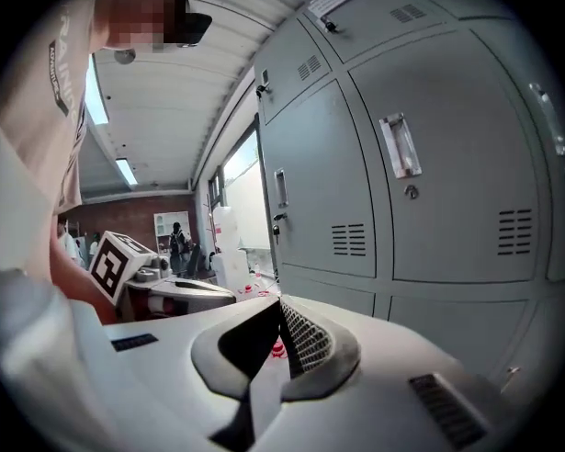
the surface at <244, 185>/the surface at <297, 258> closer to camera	the surface at <297, 258>
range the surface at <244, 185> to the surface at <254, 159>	0.47 m
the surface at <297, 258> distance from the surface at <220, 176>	3.15 m
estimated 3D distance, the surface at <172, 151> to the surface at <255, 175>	2.11 m
